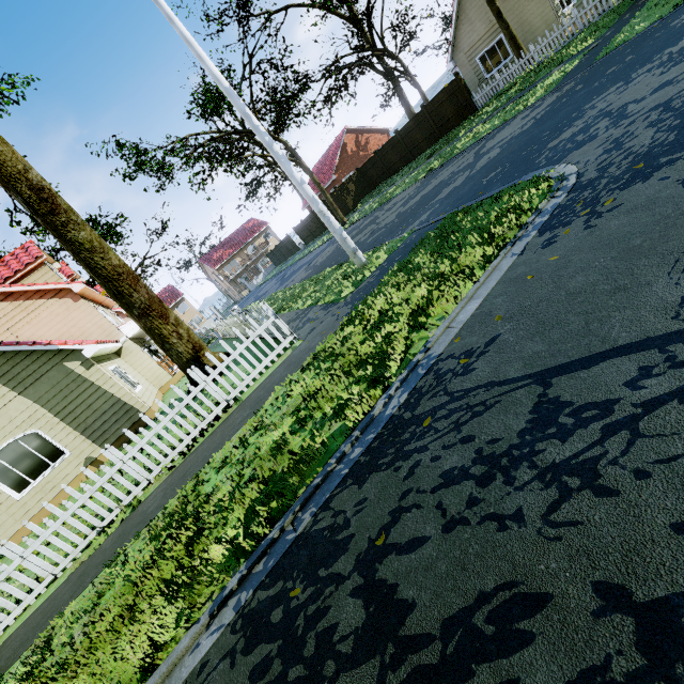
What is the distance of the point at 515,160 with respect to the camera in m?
7.23

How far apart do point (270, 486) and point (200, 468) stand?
232cm

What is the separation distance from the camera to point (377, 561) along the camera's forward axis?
215 cm

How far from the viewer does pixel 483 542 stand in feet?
5.93

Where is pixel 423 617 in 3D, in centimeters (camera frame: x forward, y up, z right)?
(173, -139, 41)

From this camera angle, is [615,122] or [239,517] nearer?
[239,517]

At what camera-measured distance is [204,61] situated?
284 inches

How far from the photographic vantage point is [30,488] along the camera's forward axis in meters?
11.6

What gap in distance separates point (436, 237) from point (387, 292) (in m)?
1.57

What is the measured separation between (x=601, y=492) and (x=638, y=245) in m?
2.18

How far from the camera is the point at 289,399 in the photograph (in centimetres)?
520

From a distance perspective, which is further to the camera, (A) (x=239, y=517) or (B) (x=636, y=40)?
(B) (x=636, y=40)

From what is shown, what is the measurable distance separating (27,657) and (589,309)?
730 centimetres

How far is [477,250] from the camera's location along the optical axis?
460cm

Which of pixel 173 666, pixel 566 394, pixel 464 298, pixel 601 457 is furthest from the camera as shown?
pixel 464 298

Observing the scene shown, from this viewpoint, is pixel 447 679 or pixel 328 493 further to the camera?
pixel 328 493

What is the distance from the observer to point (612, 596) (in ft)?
4.37

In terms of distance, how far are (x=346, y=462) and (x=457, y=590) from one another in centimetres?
155

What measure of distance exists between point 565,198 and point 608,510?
405 cm

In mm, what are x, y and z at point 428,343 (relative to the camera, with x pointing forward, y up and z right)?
(3758, -18, 945)

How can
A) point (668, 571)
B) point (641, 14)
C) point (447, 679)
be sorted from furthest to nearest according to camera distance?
point (641, 14), point (447, 679), point (668, 571)

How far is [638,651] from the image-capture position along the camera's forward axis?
1188 millimetres

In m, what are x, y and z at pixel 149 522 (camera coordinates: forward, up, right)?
(5.11, -2.69, -2.88)
